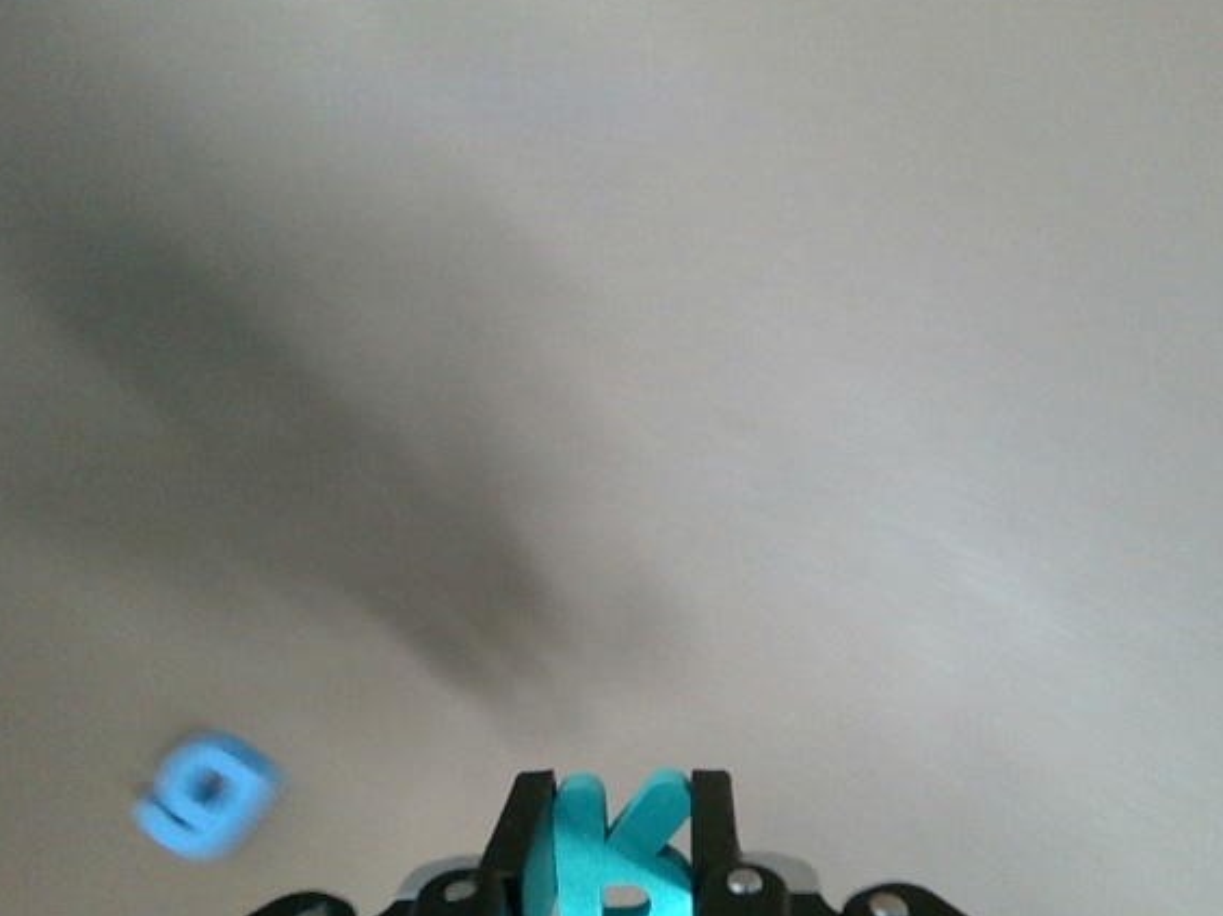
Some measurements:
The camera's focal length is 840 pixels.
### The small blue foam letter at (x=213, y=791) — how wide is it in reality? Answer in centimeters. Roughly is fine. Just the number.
3

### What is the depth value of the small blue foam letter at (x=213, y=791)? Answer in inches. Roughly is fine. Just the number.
9

